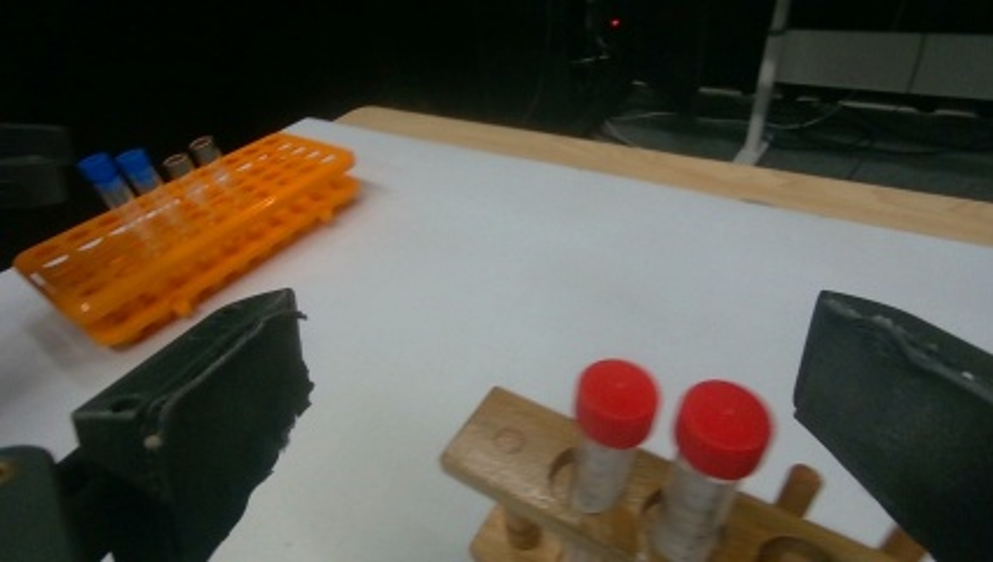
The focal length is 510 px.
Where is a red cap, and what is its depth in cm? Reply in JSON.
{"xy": [614, 392], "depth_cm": 12.4}
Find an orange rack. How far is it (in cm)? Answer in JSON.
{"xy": [125, 272], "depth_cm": 34.6}
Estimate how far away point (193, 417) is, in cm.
6.0
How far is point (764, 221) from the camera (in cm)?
38.2
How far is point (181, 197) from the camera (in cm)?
41.9
